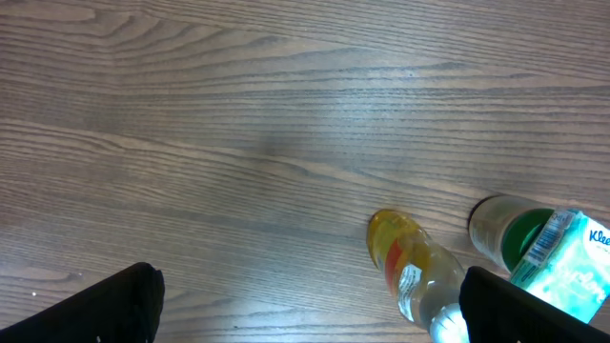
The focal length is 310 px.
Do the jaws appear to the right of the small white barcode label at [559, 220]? No
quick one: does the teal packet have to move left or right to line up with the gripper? Left
